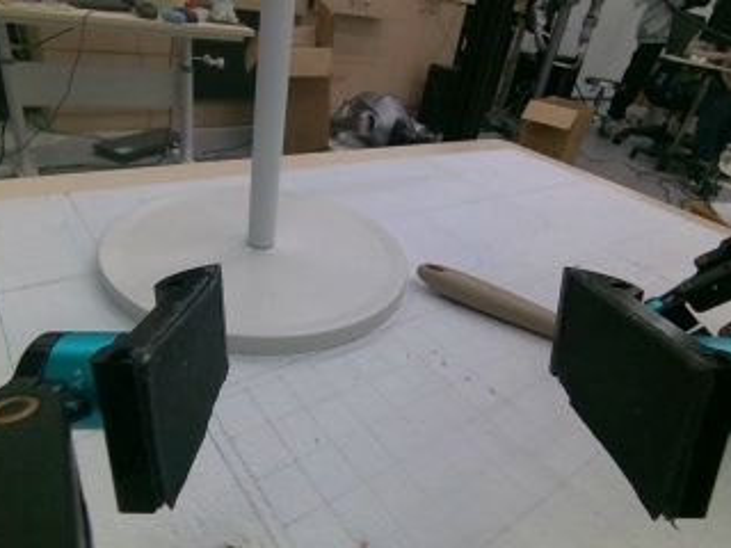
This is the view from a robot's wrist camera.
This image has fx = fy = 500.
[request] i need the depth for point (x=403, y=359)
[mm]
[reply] 286 millimetres
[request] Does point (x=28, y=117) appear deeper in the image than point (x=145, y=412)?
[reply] yep
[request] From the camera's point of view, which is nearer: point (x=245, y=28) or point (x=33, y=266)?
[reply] point (x=33, y=266)
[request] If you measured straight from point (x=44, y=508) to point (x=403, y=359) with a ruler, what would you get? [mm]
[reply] 247 millimetres
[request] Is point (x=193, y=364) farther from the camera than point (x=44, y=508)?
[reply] yep
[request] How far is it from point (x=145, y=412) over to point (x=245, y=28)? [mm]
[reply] 1691 millimetres
